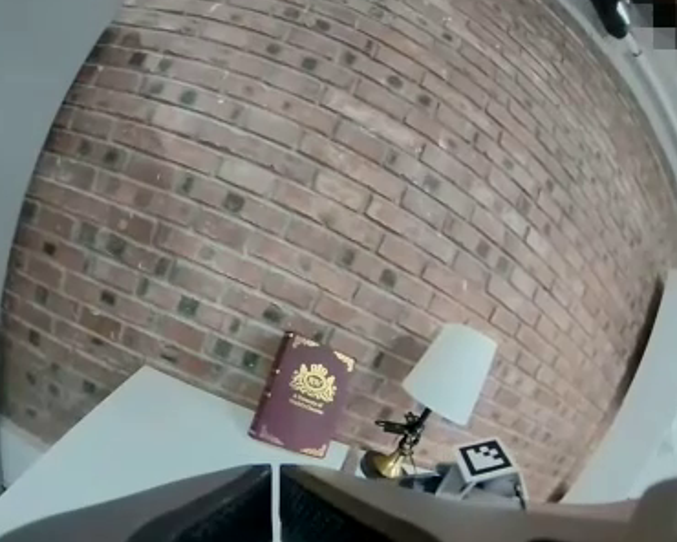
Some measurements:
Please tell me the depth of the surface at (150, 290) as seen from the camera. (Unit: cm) 48.8 cm
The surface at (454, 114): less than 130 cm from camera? yes
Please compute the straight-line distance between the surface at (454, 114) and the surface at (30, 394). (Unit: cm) 130.4 cm
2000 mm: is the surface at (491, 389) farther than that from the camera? no
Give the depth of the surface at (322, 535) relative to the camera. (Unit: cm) 6.3 cm
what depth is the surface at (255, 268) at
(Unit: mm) 547 mm
